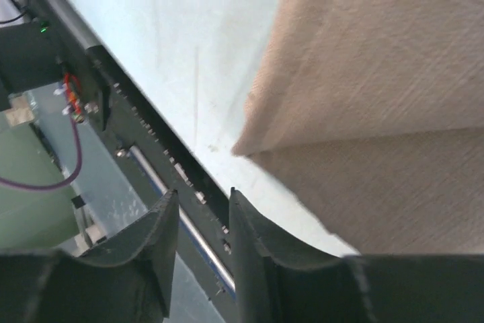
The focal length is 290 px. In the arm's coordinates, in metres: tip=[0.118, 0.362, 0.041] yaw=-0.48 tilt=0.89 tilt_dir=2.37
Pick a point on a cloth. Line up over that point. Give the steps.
Cloth: at (365, 131)
Where the gripper would land: (247, 168)
Gap right in the picture ≈ 0.052 m
Gap up in the picture ≈ 0.051 m
Picture right, in the arm's axes = (cos(yaw), sin(yaw)) = (cos(-0.48), sin(-0.48)) = (0.887, -0.462)
Picture up, in the arm's axes = (-sin(yaw), cos(yaw)) = (0.462, 0.887)
Move = gap right × picture right + gap up × picture up = 0.052 × (0.887, -0.462) + 0.051 × (0.462, 0.887) = (0.070, 0.021) m
Target = tip + move = (0.118, 0.362) + (0.070, 0.021) = (0.188, 0.383) m
Distance to move = √(0.070² + 0.021²) = 0.073 m
Already lined up (within 0.02 m)? 0.073 ≥ 0.02, so no
